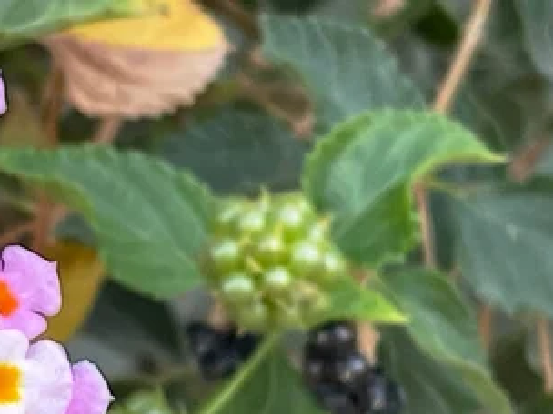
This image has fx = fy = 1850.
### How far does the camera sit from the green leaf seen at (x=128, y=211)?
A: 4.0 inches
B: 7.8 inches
B

